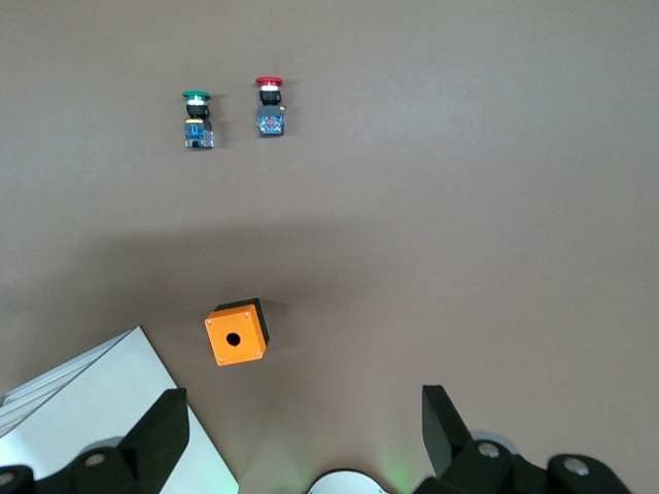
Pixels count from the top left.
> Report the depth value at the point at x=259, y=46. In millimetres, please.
About 569 mm.
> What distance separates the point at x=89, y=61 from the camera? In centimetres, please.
About 58.2 cm.
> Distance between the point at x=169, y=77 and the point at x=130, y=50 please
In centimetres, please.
About 6.7 cm.
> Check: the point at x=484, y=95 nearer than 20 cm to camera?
Nope.
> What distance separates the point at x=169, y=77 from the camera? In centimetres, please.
About 58.3 cm.
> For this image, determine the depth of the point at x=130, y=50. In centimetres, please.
About 57.6 cm.
